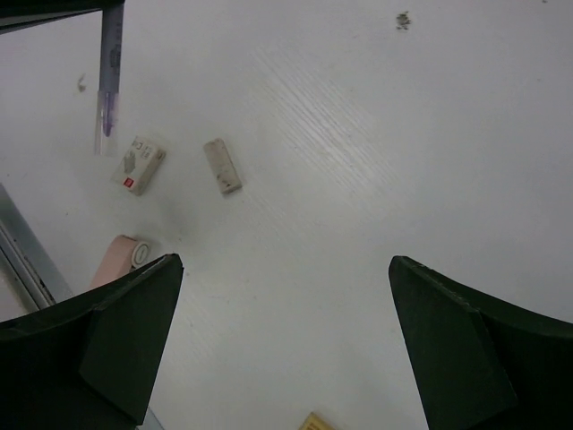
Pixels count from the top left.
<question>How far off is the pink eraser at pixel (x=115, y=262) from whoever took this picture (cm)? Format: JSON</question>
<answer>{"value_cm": 32.1}</answer>
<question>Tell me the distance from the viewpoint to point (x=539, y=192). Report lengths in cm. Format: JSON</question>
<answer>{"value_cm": 31.0}</answer>
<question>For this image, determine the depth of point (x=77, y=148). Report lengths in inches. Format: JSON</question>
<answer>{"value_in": 15.1}</answer>
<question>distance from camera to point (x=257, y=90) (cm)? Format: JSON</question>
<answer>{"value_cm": 36.4}</answer>
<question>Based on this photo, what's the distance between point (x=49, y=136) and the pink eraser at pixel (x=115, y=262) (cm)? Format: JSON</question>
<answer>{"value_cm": 18.3}</answer>
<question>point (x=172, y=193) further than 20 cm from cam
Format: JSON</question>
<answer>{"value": true}</answer>
